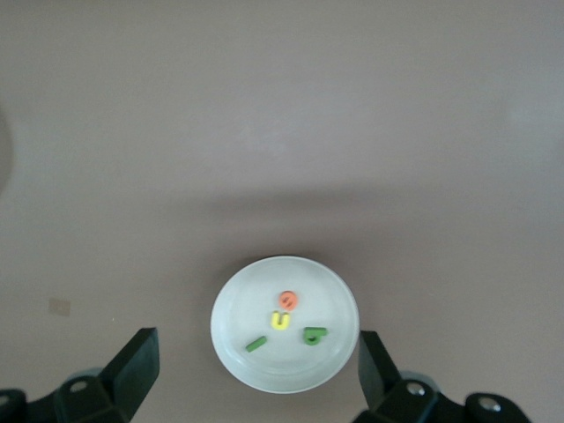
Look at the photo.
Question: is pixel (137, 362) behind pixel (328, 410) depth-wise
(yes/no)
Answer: no

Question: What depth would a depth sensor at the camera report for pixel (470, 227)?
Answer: roughly 46.6 centimeters

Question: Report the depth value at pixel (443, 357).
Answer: roughly 49.4 centimeters

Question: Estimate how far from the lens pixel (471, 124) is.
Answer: roughly 44.6 centimeters

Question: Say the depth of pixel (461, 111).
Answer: roughly 44.4 centimeters

